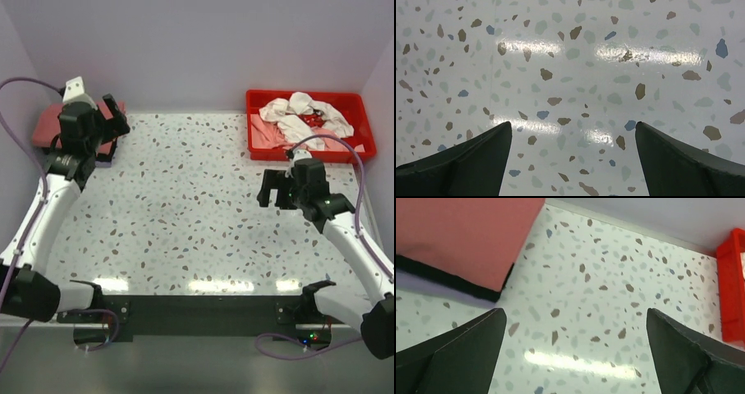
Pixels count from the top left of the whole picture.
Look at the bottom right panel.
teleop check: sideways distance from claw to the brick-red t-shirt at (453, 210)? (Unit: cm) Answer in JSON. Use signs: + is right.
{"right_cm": -19.6}
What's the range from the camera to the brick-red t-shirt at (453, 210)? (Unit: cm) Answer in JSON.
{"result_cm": 36.8}
